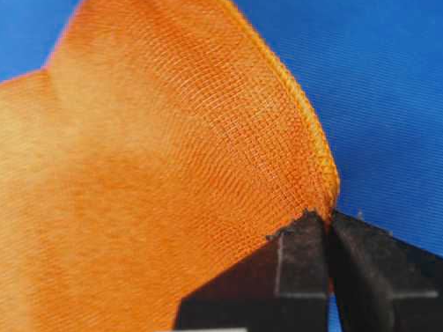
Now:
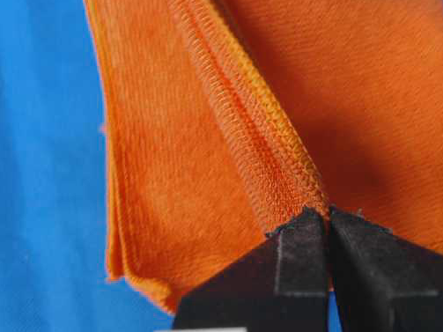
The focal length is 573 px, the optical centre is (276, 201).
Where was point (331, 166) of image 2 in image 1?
out of view
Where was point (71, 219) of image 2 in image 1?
out of view
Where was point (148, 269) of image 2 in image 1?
out of view
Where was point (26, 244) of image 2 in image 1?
out of view
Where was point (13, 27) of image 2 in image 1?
out of view
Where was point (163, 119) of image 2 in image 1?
out of view
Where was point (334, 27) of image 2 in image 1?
out of view
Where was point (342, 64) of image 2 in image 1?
out of view
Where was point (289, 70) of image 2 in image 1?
out of view
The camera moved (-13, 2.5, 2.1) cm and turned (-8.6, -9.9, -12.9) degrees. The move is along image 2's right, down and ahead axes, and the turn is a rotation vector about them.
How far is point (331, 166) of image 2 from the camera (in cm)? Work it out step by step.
Match in image 1: out of view, so can't triangulate
Depth by eye ≈ 21.1 cm
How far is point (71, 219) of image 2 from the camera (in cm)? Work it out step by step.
Match in image 1: out of view, so can't triangulate
Depth by eye ≈ 23.1 cm
